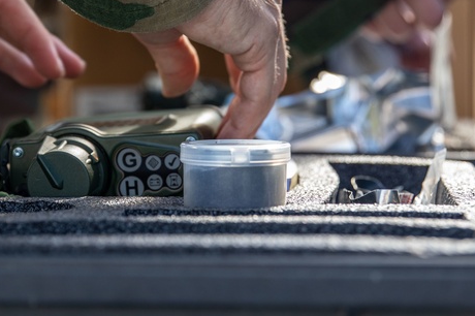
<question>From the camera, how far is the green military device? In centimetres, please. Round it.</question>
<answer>101 centimetres</answer>
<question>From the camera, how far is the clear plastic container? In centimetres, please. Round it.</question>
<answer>91 centimetres</answer>
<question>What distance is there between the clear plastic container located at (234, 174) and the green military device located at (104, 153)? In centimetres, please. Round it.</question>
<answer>13 centimetres</answer>
